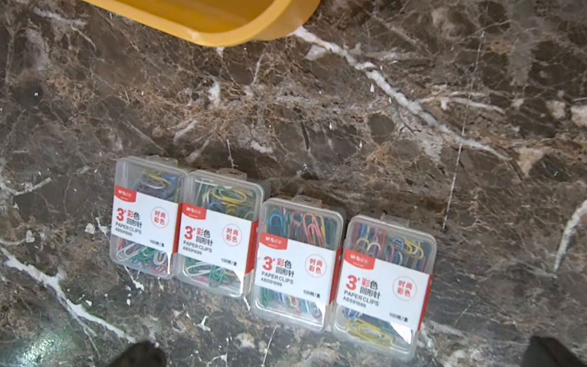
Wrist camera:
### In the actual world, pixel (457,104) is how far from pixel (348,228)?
92 millimetres

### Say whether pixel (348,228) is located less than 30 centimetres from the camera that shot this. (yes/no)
Yes

